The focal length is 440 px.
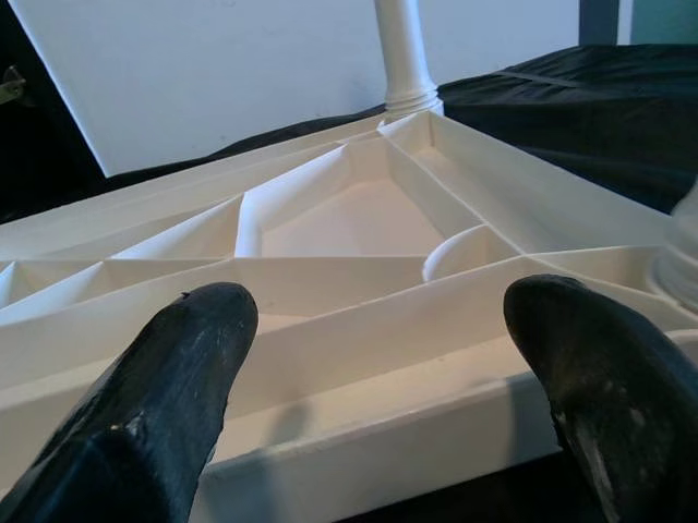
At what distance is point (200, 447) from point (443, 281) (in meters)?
0.09

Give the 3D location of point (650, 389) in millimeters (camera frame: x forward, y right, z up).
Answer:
(62, 43, -19)

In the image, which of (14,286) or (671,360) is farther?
(14,286)

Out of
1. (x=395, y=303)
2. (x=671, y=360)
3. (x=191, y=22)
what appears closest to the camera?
(x=671, y=360)

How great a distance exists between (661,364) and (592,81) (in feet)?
1.95

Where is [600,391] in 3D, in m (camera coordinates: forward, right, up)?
(0.070, 0.040, -0.022)

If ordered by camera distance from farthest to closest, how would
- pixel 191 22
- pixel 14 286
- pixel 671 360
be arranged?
1. pixel 191 22
2. pixel 14 286
3. pixel 671 360

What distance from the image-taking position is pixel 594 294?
8.1cm

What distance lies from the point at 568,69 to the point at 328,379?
23.53 inches

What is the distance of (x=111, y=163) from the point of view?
62.5 centimetres

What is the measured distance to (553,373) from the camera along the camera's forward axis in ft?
0.28

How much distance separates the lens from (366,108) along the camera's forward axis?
58.9 centimetres

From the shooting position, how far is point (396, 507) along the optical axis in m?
0.12

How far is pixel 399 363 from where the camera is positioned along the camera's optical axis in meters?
0.15

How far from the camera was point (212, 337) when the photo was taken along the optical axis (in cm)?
7.7

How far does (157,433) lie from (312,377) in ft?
0.30

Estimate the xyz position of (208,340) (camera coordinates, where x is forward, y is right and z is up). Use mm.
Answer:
(76, -24, -15)

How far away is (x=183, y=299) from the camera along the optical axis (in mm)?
85

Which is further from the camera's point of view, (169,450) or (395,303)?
(395,303)

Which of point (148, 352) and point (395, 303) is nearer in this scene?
point (148, 352)

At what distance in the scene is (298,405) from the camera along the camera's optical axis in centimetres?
15.1

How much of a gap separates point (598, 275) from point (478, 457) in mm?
68

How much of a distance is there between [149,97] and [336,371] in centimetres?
57.4
